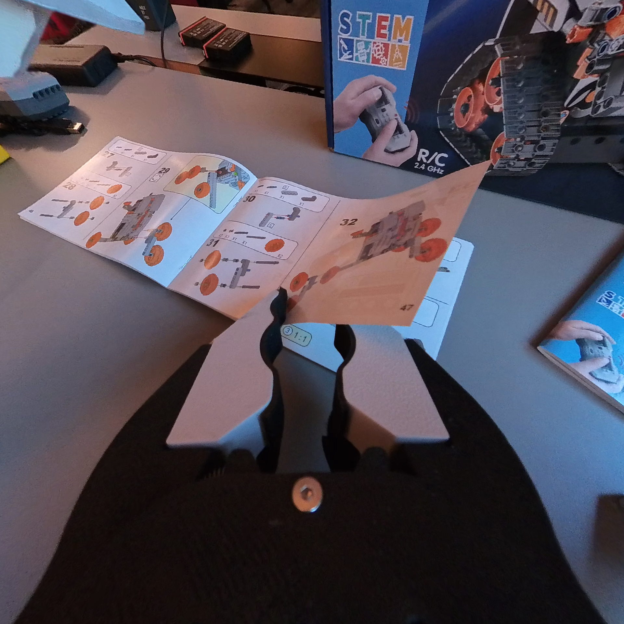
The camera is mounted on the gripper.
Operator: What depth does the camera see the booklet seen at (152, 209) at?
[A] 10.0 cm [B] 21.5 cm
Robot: [B]
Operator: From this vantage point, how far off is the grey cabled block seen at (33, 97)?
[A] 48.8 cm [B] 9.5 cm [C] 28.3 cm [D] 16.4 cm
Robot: [C]
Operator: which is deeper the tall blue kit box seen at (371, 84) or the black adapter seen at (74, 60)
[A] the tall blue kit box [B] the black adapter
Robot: [B]
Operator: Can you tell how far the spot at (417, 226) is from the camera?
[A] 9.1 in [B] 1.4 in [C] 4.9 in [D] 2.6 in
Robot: [C]
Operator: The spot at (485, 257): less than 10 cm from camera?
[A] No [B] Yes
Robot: [A]
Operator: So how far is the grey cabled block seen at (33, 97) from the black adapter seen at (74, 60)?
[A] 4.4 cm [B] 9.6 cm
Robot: [B]
